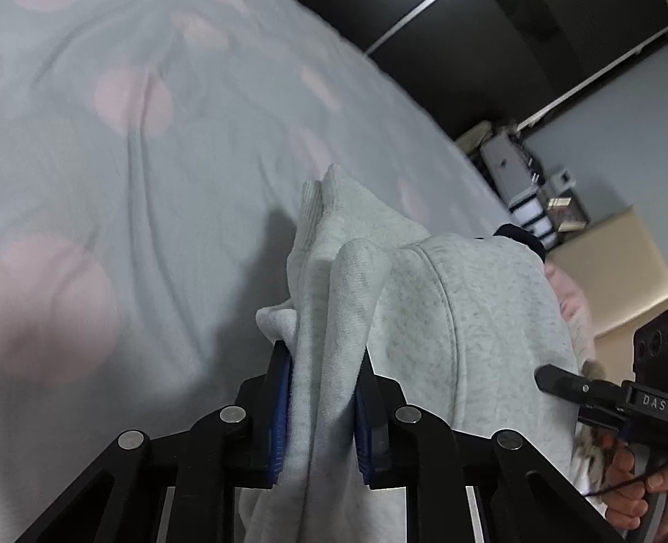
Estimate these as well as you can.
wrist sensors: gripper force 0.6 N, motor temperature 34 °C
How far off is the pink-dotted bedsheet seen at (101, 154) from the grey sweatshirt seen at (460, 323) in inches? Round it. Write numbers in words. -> Nine inches
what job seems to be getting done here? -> handling or folding a piece of clothing
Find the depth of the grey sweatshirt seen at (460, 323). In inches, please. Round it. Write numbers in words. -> Six inches
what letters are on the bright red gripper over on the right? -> it's black, not red; it reads "das"
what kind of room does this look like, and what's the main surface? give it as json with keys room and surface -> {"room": "bedroom", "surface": "bed with a grey-blue sheet with pink dots"}
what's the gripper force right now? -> 0.6 N
